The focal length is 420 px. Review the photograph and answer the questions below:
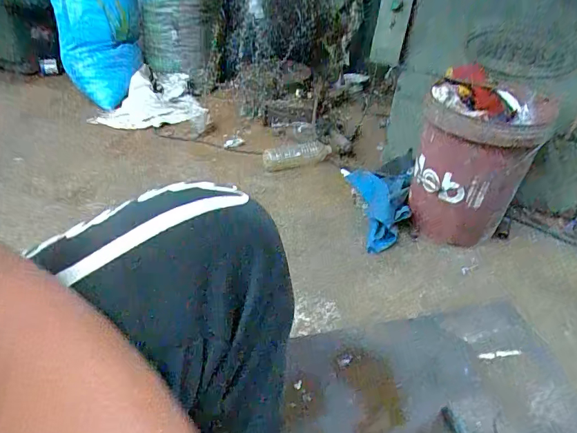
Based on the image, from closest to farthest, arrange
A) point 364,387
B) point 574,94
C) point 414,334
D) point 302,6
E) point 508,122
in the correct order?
point 364,387
point 414,334
point 508,122
point 574,94
point 302,6

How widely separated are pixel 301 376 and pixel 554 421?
0.837 ft

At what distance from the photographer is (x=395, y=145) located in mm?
1386

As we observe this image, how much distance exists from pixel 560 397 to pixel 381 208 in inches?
31.23

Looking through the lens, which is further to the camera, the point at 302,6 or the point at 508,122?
the point at 302,6

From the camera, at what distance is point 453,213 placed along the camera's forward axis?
3.580ft

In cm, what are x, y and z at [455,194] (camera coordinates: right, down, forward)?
(42.6, -5.7, 106.3)

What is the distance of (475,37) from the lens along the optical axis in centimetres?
104.9

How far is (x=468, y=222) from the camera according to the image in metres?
1.089

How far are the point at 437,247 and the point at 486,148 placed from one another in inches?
11.91

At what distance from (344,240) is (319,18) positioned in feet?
3.379

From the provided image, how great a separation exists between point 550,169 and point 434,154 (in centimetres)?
36.9

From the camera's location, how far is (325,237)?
1.198 metres

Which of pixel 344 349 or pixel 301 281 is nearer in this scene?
pixel 344 349

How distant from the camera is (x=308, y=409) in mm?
419

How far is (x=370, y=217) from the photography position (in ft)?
3.947

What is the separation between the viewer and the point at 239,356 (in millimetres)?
269

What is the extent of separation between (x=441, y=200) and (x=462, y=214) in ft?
0.210

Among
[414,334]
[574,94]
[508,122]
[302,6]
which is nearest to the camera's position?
[414,334]

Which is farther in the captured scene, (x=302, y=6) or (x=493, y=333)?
(x=302, y=6)

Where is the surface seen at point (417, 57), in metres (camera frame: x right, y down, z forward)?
(0.357, -0.439, 1.151)

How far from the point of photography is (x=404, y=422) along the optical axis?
0.405m

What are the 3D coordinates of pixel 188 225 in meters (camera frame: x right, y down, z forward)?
(-0.060, 0.005, 0.249)
